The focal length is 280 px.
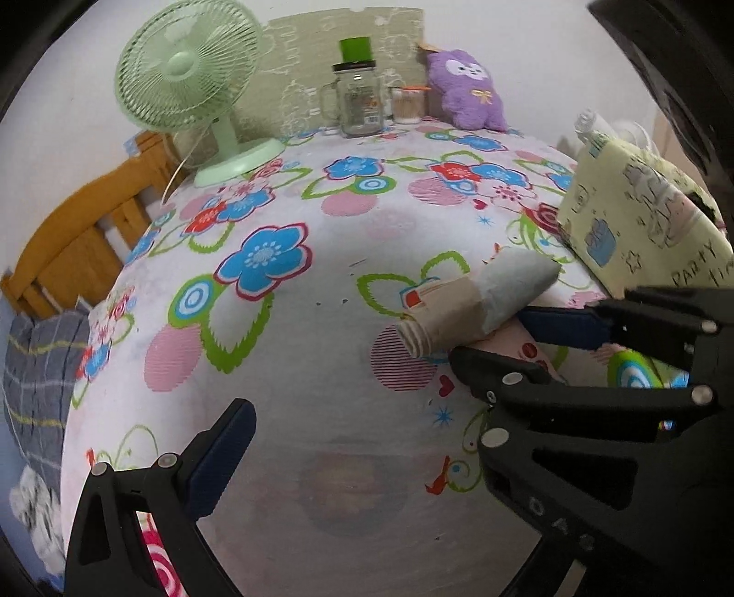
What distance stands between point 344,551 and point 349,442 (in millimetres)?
51

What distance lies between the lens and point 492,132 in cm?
41.2

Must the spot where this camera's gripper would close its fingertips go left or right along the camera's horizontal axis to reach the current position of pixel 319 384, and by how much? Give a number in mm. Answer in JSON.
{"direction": "left", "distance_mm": 25}

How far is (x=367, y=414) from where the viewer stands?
126 mm

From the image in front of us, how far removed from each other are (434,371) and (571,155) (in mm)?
970

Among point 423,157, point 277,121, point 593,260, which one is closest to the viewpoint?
point 593,260

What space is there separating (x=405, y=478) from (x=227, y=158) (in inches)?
19.86

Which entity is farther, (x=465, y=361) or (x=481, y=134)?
(x=481, y=134)

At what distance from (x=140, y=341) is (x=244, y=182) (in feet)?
0.882

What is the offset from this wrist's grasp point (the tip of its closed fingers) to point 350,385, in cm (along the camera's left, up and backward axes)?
(0.9, 0.3, -0.5)

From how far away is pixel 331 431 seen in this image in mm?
122

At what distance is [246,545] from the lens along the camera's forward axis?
3.44 inches

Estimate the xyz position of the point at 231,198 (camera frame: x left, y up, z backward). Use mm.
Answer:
(176, 156, -305)

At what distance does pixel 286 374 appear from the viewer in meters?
0.143

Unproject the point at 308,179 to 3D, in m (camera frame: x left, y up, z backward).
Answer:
(0.072, 0.167, -0.300)

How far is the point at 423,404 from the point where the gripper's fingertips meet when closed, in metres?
0.026

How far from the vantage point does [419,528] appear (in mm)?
91

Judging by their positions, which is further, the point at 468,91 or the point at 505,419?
the point at 468,91

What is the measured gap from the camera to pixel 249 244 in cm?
22.6

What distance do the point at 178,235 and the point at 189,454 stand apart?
296 millimetres

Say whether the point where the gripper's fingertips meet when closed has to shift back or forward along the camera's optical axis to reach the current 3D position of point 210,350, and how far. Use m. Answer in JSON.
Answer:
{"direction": "forward", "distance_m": 0.027}

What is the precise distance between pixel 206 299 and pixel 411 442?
0.174 meters

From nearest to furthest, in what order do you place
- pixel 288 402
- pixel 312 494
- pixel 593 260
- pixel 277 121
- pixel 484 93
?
pixel 312 494 < pixel 288 402 < pixel 593 260 < pixel 484 93 < pixel 277 121

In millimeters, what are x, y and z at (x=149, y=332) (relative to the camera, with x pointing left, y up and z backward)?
(175, -9, -174)

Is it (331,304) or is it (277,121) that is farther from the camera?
(277,121)

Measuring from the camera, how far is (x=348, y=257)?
19.7 centimetres

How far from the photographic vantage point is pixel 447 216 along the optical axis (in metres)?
0.220
